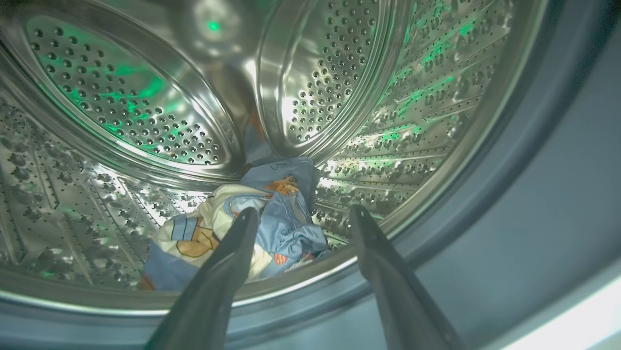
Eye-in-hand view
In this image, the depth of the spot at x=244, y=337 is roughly 0.166 m.
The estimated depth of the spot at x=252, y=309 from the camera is 0.175 m.
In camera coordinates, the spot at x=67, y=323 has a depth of 0.128 m.
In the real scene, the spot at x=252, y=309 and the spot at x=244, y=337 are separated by 0.018 m, point to point.
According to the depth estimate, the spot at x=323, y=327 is 0.167 m from the camera.
